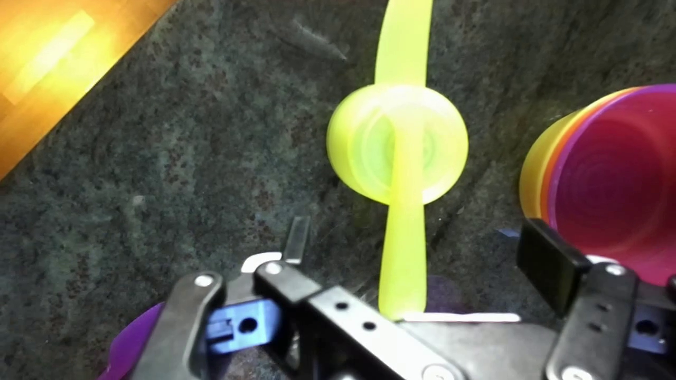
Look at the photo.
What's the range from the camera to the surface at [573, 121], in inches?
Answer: about 8.4 inches
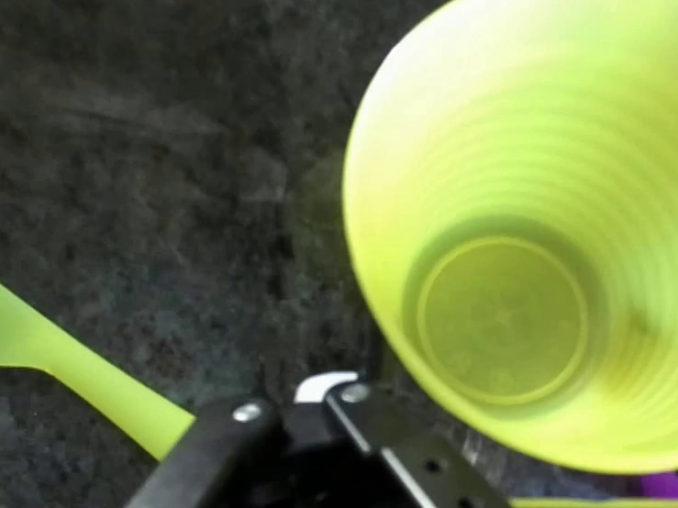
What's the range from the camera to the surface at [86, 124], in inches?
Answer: about 8.1 inches
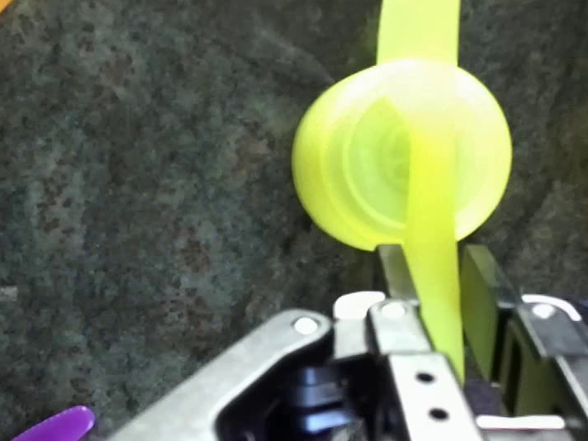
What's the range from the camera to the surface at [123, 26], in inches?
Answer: about 10.0 inches
